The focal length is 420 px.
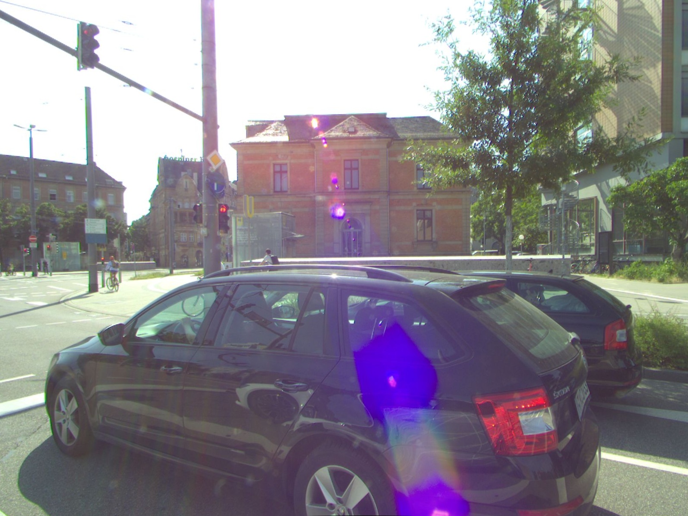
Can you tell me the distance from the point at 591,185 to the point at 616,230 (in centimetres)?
445

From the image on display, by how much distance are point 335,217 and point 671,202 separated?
2266cm

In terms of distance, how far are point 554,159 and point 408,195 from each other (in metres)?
29.6

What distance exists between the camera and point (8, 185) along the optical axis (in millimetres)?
75274

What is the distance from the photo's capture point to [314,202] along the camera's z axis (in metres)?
36.5

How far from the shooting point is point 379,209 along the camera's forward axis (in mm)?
35303

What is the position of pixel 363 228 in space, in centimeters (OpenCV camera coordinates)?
(171, -241, 3538)

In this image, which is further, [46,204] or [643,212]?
[46,204]

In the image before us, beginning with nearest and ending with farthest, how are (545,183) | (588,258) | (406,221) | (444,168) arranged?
(545,183)
(444,168)
(588,258)
(406,221)

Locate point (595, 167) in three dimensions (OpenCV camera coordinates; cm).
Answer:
(406, -141, 670)

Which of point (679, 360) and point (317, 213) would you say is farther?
point (317, 213)

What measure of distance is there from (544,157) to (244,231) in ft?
77.3

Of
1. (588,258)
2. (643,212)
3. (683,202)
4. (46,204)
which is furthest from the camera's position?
(46,204)

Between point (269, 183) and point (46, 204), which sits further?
point (46, 204)

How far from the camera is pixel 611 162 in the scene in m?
6.25

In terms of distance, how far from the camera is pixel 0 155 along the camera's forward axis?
77.6 meters

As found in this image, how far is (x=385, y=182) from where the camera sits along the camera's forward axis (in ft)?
116

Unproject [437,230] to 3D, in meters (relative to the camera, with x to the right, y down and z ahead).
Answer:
(8.01, -2.26, 35.69)

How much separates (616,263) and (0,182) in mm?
90918

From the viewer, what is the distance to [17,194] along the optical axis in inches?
3154

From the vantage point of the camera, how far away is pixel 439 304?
80.1 inches

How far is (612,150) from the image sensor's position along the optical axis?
641 centimetres

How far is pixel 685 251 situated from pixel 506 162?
24448 millimetres
